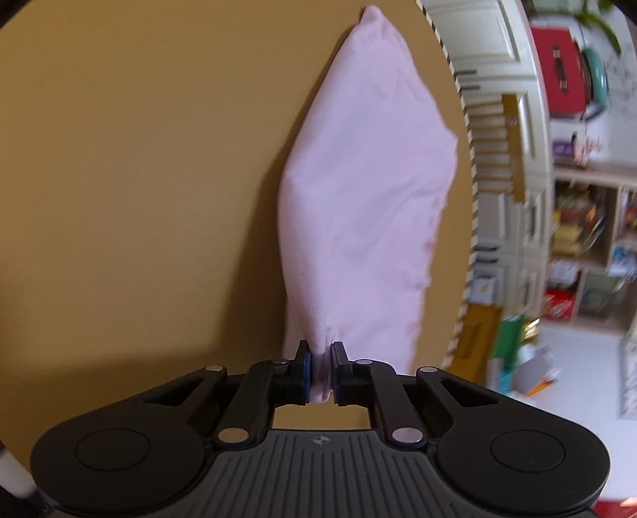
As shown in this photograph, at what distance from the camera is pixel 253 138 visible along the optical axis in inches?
6.21

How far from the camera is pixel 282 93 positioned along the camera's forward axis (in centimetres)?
16.6

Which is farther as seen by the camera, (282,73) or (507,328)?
(507,328)

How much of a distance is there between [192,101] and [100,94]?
0.163 ft

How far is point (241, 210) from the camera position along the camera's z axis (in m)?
0.160

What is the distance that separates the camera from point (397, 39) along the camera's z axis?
0.236 m

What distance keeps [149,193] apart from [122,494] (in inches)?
4.80

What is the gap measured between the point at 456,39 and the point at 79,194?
1.356 meters

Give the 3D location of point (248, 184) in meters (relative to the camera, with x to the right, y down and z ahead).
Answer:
(-0.043, -0.051, 0.161)

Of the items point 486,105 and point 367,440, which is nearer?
point 367,440

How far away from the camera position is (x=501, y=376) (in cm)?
87.6

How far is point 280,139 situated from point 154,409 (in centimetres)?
16.2

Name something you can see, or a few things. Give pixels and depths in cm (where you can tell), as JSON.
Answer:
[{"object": "round tan table", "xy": [139, 179], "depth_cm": 11.3}, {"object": "pale pink garment", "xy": [358, 207]}]

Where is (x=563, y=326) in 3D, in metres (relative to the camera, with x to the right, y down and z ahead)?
(1.327, 0.284, 1.261)

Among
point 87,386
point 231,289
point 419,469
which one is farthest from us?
point 231,289

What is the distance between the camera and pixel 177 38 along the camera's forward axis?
0.104 metres

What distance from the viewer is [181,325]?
14.0 centimetres

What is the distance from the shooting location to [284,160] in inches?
6.96
